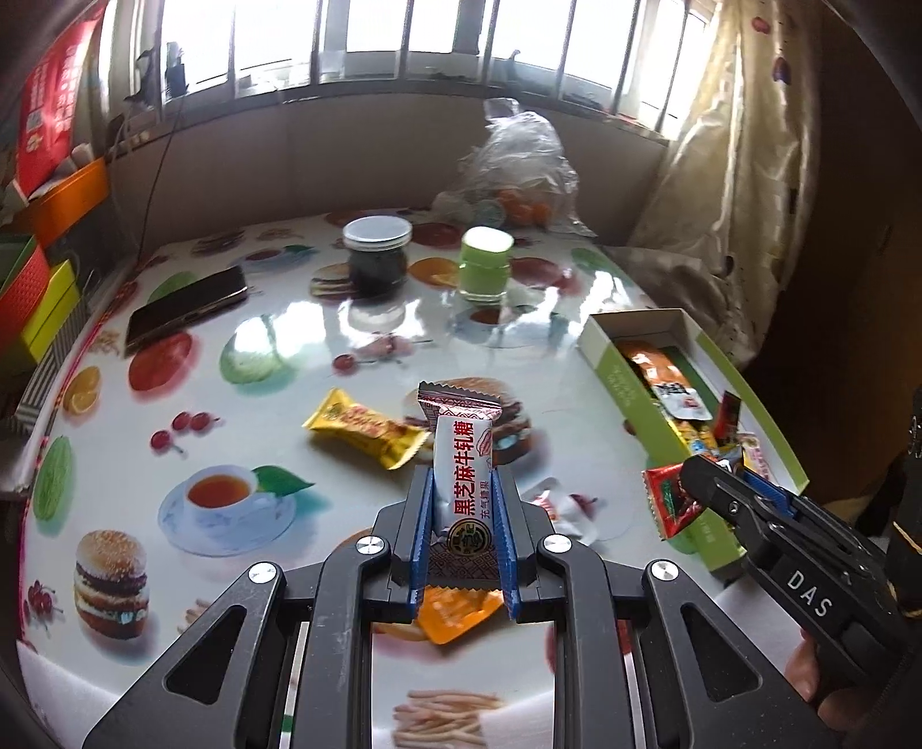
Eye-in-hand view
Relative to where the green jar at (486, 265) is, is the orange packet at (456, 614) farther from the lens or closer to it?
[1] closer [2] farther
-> 1
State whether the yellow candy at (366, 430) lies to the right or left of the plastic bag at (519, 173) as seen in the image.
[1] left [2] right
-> 1
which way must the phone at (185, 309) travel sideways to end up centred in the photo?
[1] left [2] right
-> 2
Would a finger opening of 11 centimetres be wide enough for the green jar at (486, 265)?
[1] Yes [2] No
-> 1
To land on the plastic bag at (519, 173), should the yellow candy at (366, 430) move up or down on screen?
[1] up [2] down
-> 1
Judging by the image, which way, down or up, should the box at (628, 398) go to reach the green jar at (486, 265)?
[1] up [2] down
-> 1
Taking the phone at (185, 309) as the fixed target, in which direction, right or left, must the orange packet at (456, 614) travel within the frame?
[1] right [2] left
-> 2
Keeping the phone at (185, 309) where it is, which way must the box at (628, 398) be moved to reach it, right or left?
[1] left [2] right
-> 1
